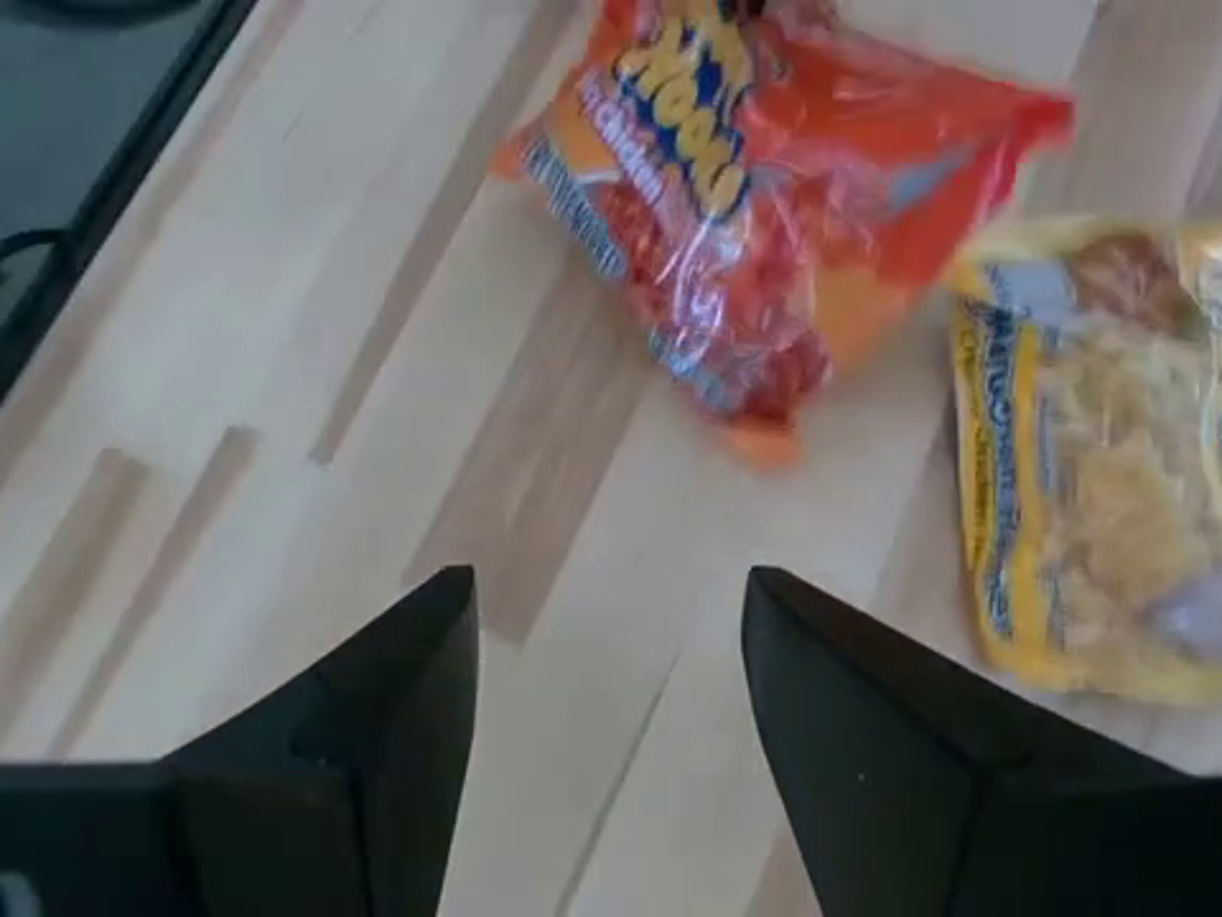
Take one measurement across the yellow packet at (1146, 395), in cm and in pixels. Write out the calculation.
True span: about 12.4 cm
Endpoints: (1143, 226), (1154, 702)
Span in the image = sqrt((1154 - 1143)^2 + (702 - 226)^2) = 476 px
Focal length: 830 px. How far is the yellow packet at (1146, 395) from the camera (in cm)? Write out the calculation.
Depth = focal length * true span / span in the image = 830 * 12.4 / 476 = 21.6 cm
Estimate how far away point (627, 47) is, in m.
0.229
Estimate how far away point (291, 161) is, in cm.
32.7
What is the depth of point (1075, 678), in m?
0.211
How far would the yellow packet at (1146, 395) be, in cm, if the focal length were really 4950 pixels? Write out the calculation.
Depth = focal length * true span / span in the image = 4950 * 12.4 / 476 = 128.9 cm
